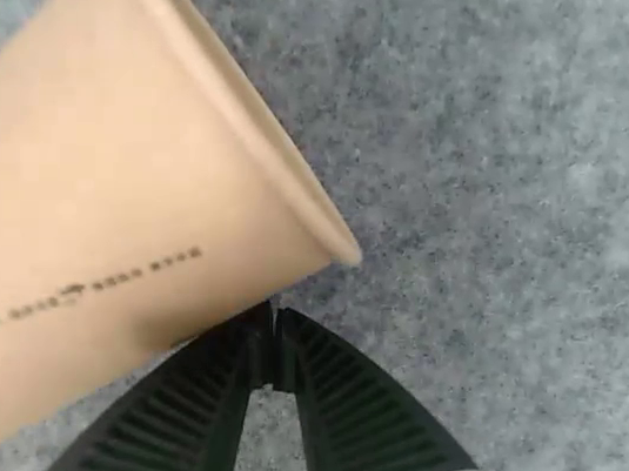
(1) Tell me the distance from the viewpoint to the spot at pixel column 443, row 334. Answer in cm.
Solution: 15 cm
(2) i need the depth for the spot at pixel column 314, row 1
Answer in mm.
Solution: 143 mm
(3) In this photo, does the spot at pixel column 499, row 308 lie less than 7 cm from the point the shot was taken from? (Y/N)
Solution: N
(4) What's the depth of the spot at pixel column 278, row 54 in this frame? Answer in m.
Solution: 0.14 m
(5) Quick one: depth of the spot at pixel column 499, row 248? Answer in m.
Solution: 0.15 m
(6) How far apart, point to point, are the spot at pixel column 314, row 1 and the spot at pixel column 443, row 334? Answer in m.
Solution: 0.10 m
